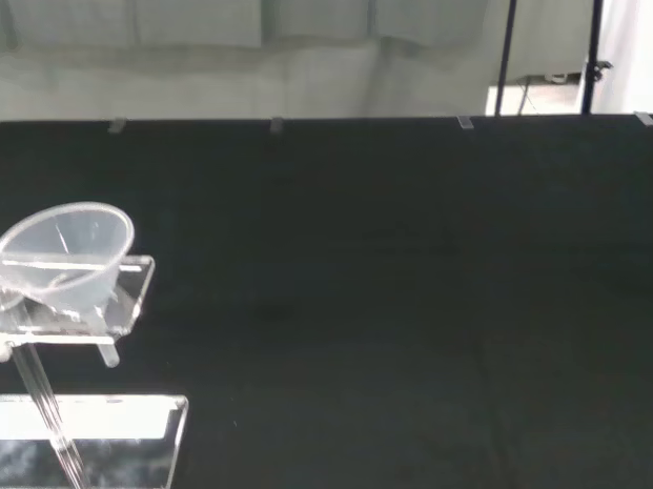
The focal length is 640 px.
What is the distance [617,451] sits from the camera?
1.804 feet

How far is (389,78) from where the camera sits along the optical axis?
4.503 feet

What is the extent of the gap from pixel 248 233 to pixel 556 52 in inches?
37.58

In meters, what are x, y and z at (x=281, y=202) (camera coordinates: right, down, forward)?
(-0.059, -0.055, 0.843)

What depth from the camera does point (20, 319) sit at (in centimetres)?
42.1

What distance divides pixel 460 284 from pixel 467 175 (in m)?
0.237

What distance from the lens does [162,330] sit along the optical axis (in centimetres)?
66.0

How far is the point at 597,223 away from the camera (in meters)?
0.810

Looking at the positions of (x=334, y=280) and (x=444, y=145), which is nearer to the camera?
(x=334, y=280)

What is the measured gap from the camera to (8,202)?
838 mm

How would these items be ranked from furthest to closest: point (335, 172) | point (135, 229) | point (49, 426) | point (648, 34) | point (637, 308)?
point (648, 34) → point (335, 172) → point (135, 229) → point (637, 308) → point (49, 426)

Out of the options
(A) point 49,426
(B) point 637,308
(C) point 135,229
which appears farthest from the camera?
(C) point 135,229

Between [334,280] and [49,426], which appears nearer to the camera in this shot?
[49,426]

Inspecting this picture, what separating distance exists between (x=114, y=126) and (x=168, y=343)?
48.7 centimetres

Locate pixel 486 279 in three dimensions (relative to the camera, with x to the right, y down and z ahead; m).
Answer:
(0.181, 0.039, 0.725)

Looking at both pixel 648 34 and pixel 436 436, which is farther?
pixel 648 34

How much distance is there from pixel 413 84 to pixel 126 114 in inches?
23.92

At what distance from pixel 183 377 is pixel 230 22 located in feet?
2.790

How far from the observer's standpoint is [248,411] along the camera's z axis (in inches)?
22.82

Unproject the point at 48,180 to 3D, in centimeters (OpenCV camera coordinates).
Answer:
(-37.6, -8.7, 88.1)

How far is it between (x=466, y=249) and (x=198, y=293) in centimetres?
31.7

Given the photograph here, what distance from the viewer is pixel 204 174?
89.8 cm

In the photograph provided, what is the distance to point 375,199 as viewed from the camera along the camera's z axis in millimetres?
851
